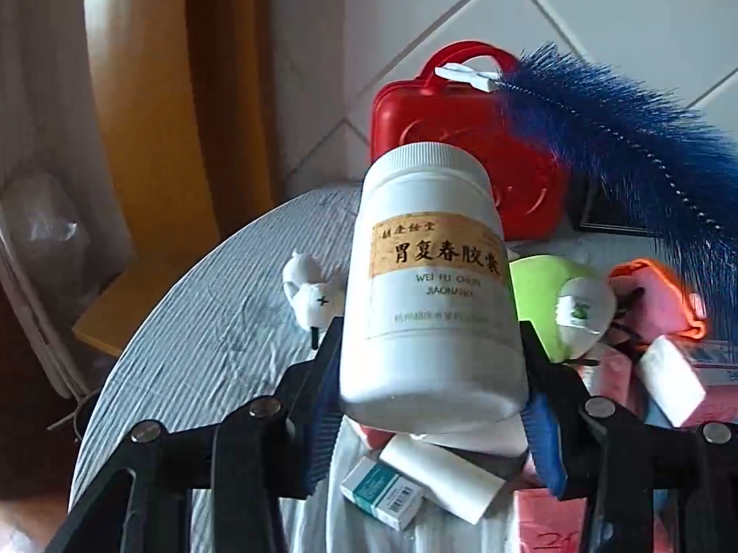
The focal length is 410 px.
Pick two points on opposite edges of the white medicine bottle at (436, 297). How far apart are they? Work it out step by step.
Physical size ≈ 4.0 cm
Endpoints: (346, 294), (513, 301)
Size in pixels = √((513 - 346)² + (301 - 294)²) = 167 px
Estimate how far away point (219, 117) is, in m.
0.68
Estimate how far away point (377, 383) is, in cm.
7.8
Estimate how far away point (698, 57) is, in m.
0.62
